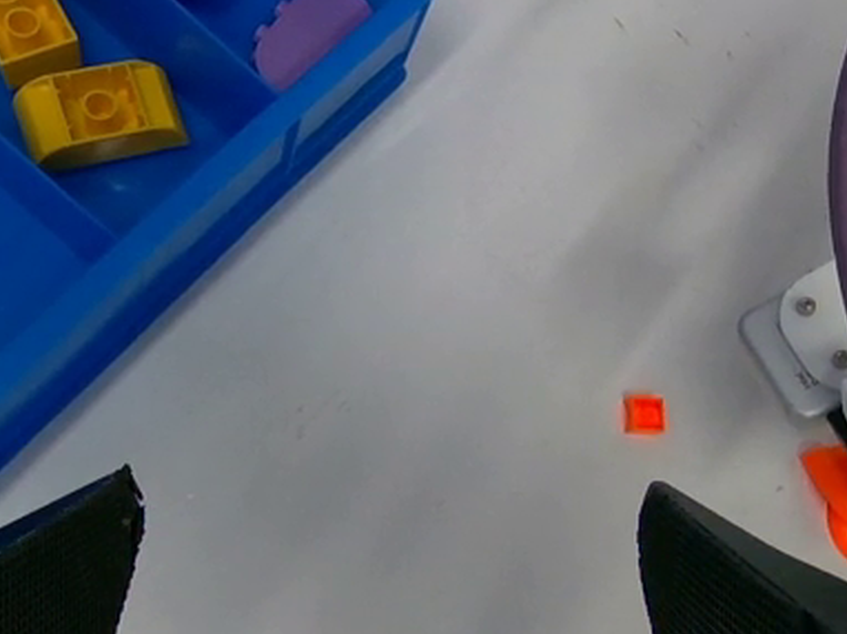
Q1. After exchanging the two side halves of this picture, would the right half contain the tiny orange tile at (646, 413)?
A1. No

Q2. From the camera's view, if a tape measure were pulled out from the gripper to reach the tiny orange tile at (646, 413), which way would it extend, right or left?
A2. Right

